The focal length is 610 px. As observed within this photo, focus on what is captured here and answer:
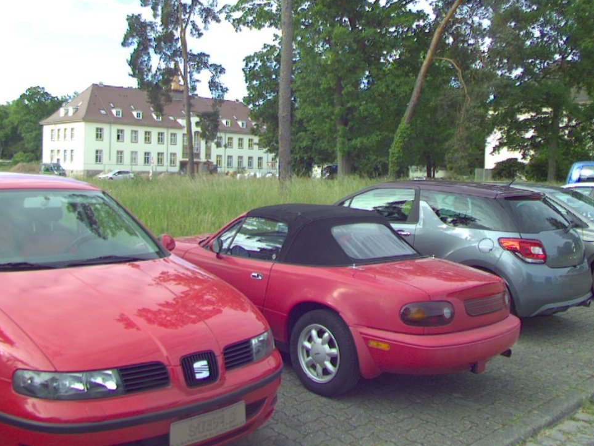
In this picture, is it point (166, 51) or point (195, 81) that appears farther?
point (195, 81)

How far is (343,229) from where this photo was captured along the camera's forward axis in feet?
16.0

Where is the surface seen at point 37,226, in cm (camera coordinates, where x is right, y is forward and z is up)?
(-232, 526, -4)

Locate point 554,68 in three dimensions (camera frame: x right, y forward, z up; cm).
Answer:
(2118, 5334, 1244)

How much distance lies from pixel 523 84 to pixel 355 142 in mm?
15221

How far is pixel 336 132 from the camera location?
46.4 metres

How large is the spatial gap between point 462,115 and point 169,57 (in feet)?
88.8

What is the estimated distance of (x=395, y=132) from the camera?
149 ft

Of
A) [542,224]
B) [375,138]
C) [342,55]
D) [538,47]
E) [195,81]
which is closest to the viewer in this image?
[542,224]

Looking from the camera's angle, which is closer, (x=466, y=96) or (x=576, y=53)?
(x=466, y=96)

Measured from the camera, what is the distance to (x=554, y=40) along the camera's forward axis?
55.0 meters

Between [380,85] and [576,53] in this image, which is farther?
[576,53]

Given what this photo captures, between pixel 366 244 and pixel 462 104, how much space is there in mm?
42032

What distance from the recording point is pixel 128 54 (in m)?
52.1

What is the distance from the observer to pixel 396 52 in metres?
46.2

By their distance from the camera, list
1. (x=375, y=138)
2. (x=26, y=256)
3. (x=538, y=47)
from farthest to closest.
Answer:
(x=538, y=47) > (x=375, y=138) > (x=26, y=256)

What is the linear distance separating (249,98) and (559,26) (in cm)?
3530

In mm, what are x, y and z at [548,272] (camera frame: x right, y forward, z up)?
(2367, 6267, -437)

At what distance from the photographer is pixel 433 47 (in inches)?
1712

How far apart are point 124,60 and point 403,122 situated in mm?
24744

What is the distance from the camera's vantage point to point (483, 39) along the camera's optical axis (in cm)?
4449

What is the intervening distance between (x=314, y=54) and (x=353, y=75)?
3659mm

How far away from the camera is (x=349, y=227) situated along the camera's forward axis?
16.2 ft
